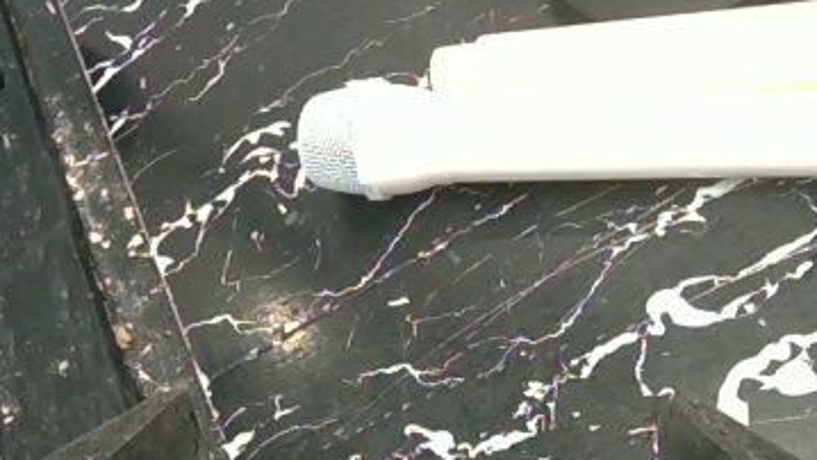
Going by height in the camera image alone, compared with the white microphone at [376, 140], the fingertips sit lower.
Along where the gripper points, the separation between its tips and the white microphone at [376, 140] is 19.2 cm.
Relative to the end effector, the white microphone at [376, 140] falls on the left.
